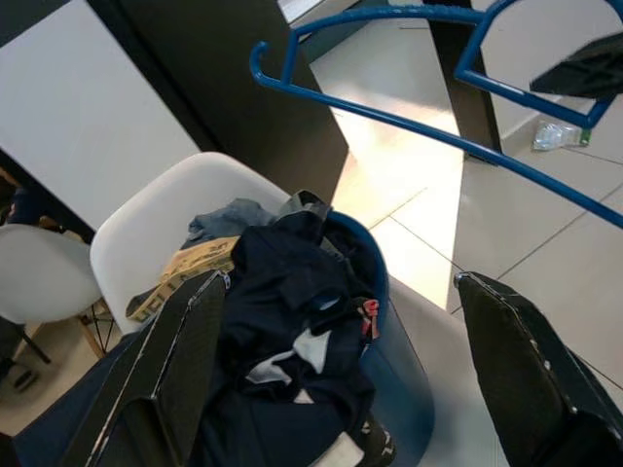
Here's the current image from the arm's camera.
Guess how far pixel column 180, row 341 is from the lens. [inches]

approx. 3.1 inches

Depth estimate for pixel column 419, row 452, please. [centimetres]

approx. 51.5 centimetres

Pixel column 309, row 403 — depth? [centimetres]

approx. 28.8 centimetres

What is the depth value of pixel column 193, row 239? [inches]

approx. 21.8 inches

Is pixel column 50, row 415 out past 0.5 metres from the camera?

no

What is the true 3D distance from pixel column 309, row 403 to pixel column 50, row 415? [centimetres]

approx. 23.4 centimetres

